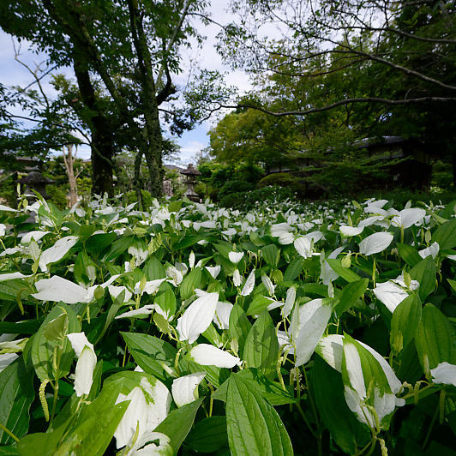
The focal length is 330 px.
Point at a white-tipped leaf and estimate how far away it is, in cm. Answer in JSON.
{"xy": [142, 411], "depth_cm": 38.1}
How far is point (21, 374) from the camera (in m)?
0.395
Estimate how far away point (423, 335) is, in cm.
39.1
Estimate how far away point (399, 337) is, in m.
0.396
